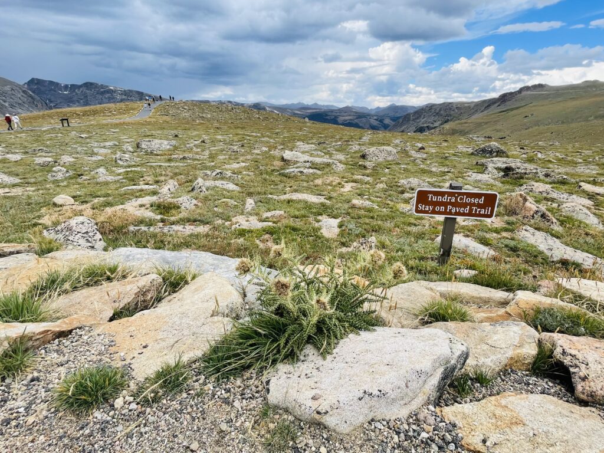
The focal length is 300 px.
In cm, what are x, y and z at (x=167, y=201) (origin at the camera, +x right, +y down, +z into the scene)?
(-654, -122, 1456)

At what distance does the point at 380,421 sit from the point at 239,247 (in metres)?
7.48

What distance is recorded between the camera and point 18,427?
2988 millimetres

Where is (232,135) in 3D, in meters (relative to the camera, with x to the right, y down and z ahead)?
(-11.38, -14.86, 49.06)

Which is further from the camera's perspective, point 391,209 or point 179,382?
point 391,209

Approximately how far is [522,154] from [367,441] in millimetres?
44522

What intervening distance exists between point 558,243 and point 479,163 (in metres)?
21.3

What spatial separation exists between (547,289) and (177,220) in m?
12.3

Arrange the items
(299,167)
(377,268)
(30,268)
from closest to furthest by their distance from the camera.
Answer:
(377,268) → (30,268) → (299,167)

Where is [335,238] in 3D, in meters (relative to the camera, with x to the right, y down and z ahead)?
(1.25, 0.45, 11.19)

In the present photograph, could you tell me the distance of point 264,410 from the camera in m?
3.20

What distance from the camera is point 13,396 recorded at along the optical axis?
3.32 m

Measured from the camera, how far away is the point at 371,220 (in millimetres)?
13328

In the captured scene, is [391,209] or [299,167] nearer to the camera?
[391,209]

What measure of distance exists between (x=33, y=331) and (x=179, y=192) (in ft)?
44.2

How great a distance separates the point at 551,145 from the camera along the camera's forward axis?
5091 cm

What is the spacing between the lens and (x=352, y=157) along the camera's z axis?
32.3m

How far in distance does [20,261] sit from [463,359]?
28.8 ft

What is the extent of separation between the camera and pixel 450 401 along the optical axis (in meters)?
3.45

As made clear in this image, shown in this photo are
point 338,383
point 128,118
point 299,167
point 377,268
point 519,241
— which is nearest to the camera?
point 338,383

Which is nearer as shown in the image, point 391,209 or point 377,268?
point 377,268

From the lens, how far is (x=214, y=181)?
64.6ft

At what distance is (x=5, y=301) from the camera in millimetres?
4625
